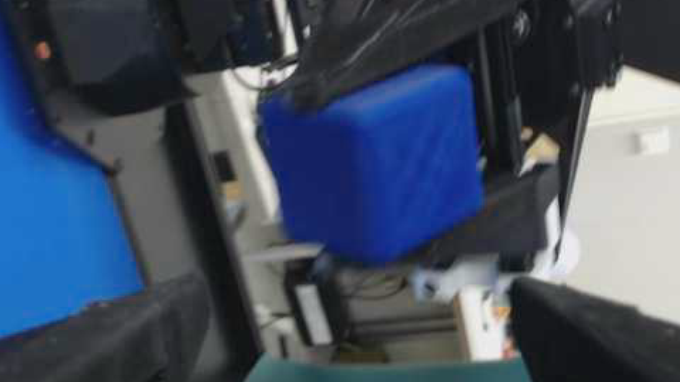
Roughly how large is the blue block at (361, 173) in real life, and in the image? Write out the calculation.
Real size ~ 5.3 cm
Endpoints: (279, 191), (477, 148)
Size in pixels = sqrt((477 - 279)**2 + (191 - 148)**2) = 203 px
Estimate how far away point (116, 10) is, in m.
0.608
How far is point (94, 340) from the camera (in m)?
0.113
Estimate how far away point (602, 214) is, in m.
2.737
